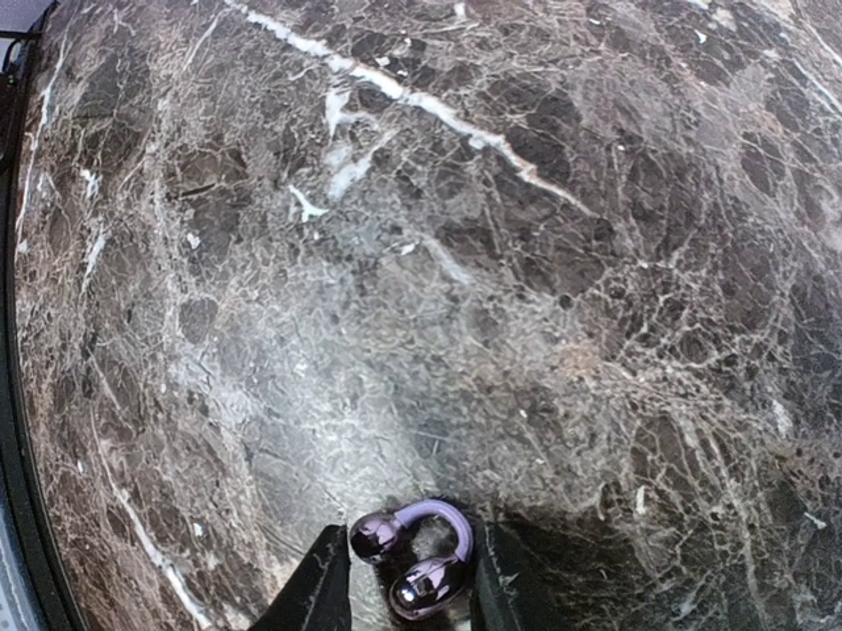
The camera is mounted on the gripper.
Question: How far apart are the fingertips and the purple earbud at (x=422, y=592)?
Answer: 1.1 cm

